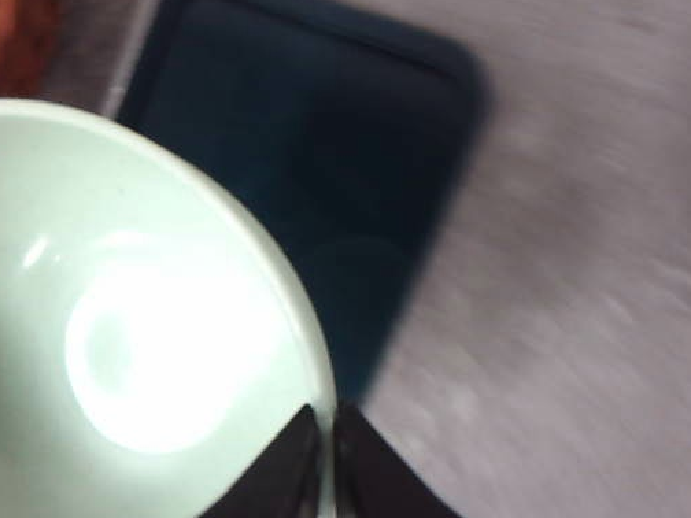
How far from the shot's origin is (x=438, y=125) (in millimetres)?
263

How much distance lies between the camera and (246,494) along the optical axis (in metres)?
0.087

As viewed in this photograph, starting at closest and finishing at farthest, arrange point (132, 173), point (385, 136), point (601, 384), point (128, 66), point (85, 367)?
1. point (132, 173)
2. point (85, 367)
3. point (601, 384)
4. point (385, 136)
5. point (128, 66)

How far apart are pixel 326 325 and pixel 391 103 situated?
0.100m

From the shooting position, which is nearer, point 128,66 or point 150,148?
point 150,148

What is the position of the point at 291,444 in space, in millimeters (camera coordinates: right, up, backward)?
(-9, -32, -104)

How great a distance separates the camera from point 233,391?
163 millimetres

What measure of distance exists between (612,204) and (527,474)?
0.372 feet

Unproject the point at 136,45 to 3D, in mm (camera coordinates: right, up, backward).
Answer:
(-101, 103, -301)

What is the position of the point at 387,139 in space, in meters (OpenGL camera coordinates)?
(0.018, 0.051, -0.268)

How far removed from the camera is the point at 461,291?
261 mm

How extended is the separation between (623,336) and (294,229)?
0.465ft

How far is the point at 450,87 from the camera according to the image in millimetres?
262

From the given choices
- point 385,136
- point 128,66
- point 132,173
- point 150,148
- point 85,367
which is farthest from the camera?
point 128,66

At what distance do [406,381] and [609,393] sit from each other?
7.9 centimetres

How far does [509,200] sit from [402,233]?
0.150 feet

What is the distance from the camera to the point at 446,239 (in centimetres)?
26.4

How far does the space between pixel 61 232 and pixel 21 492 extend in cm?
7.1

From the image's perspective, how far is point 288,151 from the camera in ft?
0.913

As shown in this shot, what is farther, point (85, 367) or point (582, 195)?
point (582, 195)

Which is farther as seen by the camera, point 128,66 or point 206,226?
point 128,66

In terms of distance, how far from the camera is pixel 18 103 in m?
0.123

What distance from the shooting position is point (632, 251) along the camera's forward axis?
0.248 metres
